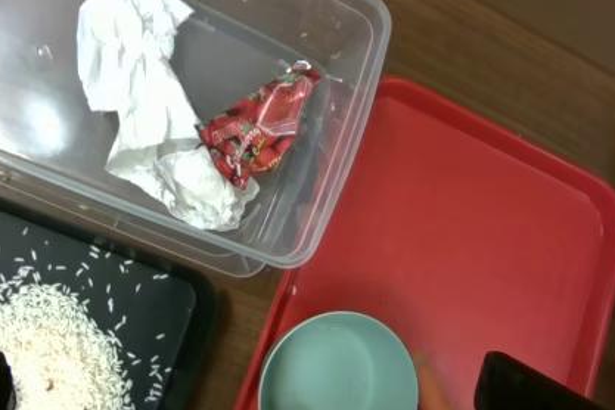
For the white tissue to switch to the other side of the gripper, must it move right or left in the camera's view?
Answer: right
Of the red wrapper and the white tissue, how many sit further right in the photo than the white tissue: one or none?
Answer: one
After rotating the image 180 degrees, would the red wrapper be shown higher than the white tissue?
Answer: yes
